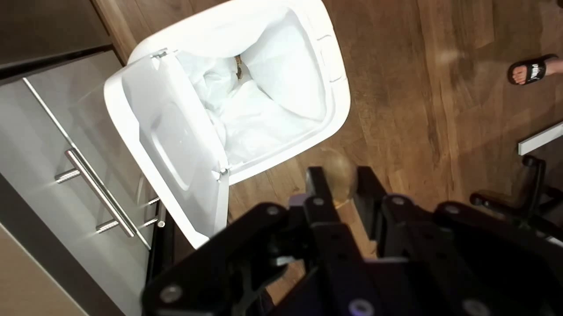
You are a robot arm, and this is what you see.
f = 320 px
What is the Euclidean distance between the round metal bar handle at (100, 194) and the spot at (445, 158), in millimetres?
About 1673 millimetres.
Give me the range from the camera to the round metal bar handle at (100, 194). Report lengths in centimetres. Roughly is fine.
Looks like 37 centimetres.
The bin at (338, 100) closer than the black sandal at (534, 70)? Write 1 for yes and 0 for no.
1
